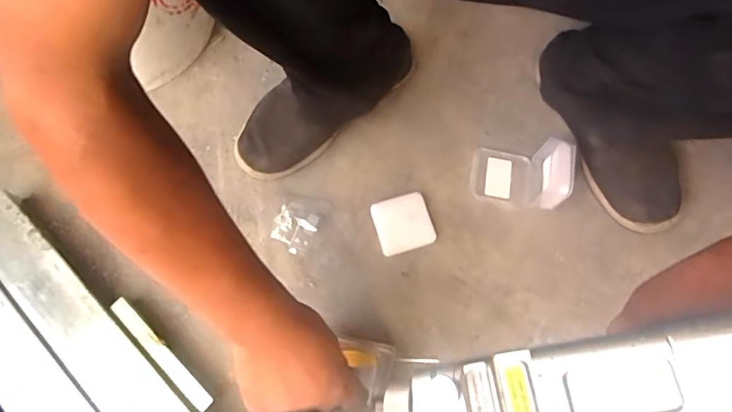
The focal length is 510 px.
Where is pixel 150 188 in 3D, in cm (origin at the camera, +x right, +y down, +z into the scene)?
(-13.6, -1.2, 33.4)

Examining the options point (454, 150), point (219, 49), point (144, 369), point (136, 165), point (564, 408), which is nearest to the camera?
point (564, 408)

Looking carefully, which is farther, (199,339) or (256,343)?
(199,339)

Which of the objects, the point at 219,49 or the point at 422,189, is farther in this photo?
the point at 219,49

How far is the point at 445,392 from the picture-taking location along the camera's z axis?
189 mm

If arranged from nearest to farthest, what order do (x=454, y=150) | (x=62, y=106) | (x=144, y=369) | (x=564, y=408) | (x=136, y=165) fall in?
(x=564, y=408), (x=62, y=106), (x=136, y=165), (x=144, y=369), (x=454, y=150)

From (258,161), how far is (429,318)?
0.860ft

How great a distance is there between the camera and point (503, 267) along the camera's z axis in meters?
0.578

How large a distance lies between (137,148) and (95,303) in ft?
1.079

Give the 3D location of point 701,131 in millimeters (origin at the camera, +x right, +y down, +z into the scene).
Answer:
(292, -64, 422)

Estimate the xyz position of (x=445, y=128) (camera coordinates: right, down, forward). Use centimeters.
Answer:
(10.3, -9.9, 64.0)

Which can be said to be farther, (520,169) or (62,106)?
(520,169)

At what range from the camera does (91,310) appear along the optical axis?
22.79 inches

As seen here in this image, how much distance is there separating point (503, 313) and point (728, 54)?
1.099 feet

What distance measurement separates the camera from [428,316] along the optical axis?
1.842 feet

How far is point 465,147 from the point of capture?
24.68 inches

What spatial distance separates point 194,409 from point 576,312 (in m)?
0.396

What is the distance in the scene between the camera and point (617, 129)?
1.660 feet

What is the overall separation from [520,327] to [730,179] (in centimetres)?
31.5

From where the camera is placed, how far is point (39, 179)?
668mm

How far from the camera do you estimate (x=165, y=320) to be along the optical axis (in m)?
0.588

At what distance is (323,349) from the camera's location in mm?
435

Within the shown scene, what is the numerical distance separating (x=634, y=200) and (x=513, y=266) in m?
0.149
